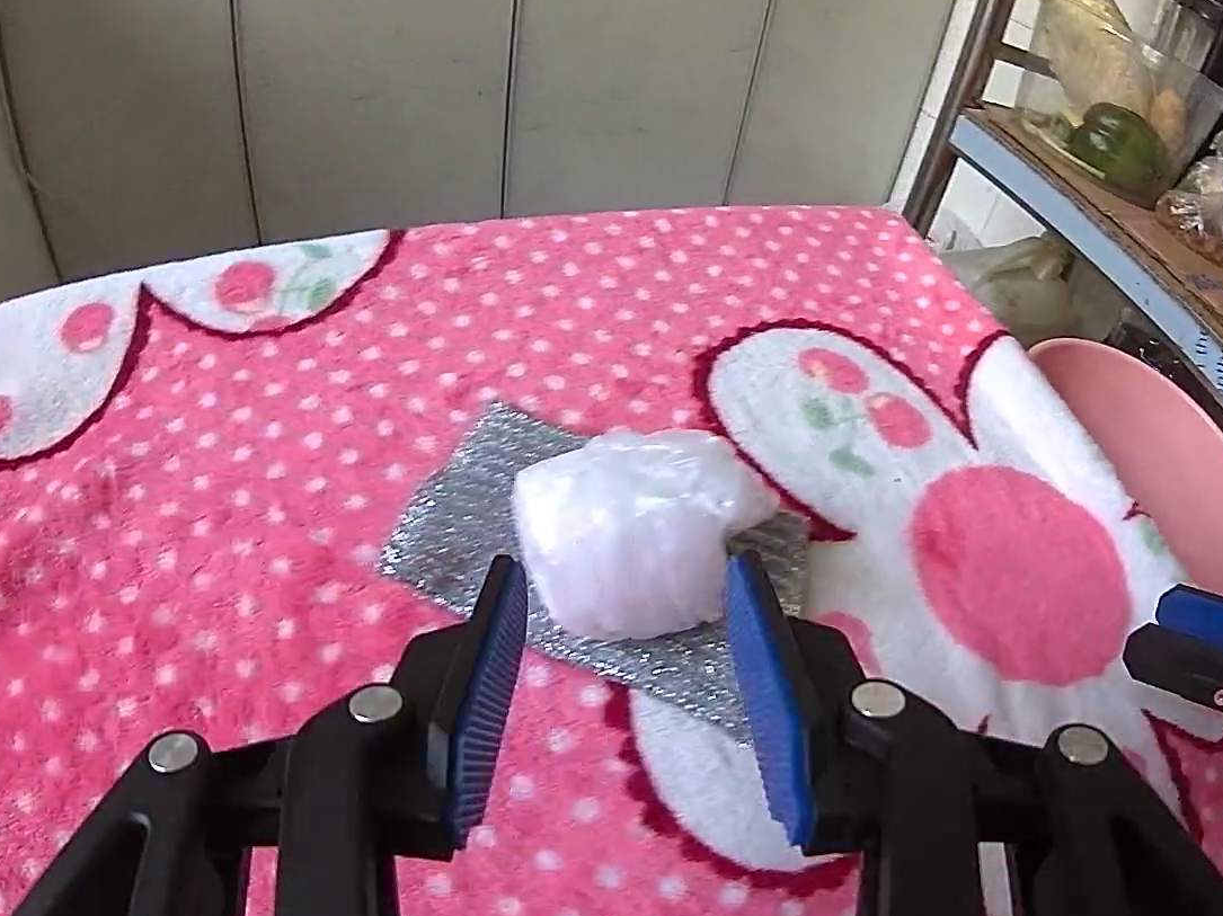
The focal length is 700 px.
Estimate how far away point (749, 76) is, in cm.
103.2
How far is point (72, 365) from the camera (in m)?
0.228
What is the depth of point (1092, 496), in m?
0.264
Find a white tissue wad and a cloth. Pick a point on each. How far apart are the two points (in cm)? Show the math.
White tissue wad: at (626, 521), depth ≈ 17.0 cm
Cloth: at (169, 557), depth ≈ 19.0 cm
Difference across the image ≈ 15.3 cm
Depth difference = 19.0 - 17.0 = 2.0 cm
Total distance = √(difference across the image² + depth difference²) = √(15.3² + 2.0²) = 15.4 cm
